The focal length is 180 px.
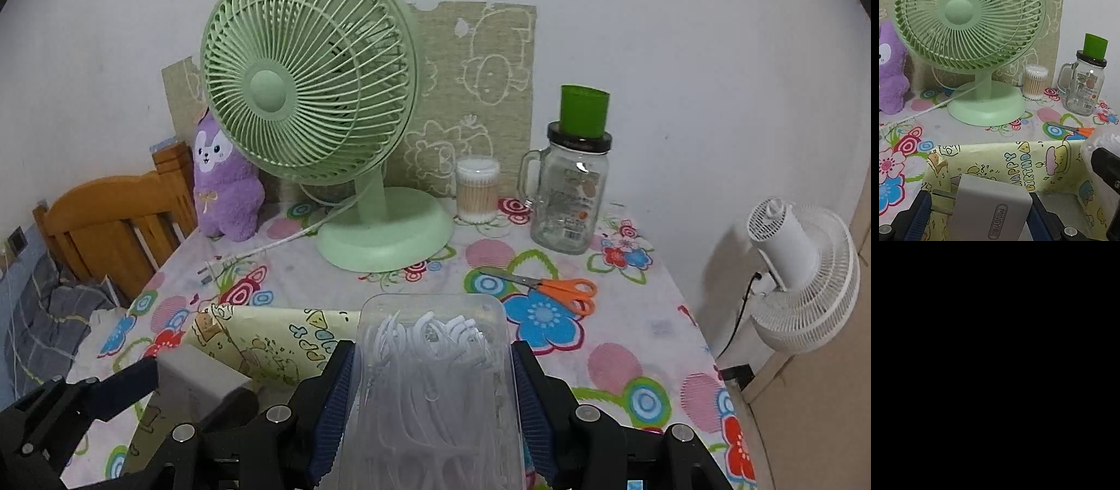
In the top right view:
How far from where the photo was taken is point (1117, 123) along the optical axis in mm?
403

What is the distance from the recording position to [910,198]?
21.3 cm

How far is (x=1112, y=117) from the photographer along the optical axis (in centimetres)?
42.4

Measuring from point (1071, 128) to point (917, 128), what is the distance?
0.312m

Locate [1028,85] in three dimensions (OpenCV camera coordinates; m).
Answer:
(0.070, -0.084, 0.429)

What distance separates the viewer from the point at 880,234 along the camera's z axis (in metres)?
0.055

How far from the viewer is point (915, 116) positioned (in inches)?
14.30

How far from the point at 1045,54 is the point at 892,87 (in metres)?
0.386

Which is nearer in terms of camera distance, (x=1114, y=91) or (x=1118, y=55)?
(x=1118, y=55)

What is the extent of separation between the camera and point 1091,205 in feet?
0.619

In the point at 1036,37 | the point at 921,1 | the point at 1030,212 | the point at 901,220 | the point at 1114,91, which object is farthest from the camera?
the point at 1114,91

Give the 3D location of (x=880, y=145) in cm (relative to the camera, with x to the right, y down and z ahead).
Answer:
(-22.2, 4.0, 28.9)

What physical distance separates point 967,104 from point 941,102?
0.275 feet

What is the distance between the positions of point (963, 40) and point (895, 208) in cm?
24.2

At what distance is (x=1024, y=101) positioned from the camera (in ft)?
1.370

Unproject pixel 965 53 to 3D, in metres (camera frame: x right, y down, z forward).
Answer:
(-0.044, -0.093, 0.239)

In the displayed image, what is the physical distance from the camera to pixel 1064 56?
471 mm

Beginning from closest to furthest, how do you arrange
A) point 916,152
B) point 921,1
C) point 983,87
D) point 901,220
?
1. point 901,220
2. point 921,1
3. point 916,152
4. point 983,87

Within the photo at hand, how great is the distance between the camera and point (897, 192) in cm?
21.7

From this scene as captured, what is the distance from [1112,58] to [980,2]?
1.602ft

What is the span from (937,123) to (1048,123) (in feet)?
0.735

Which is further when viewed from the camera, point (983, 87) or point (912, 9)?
point (983, 87)

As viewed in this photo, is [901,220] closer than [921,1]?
Yes
